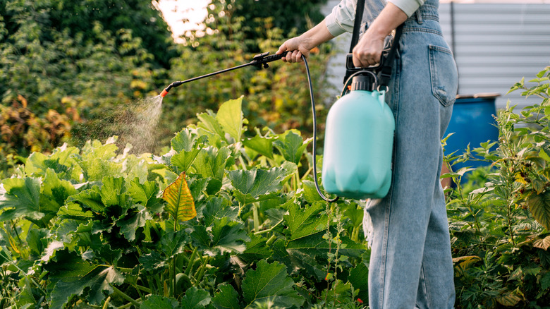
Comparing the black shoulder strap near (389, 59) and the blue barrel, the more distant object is the blue barrel.
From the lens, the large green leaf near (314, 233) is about 206 cm away.
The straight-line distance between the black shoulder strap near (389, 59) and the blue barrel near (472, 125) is 246 cm.
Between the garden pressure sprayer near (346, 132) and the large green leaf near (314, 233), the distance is 50 cm.
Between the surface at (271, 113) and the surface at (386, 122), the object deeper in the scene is the surface at (271, 113).
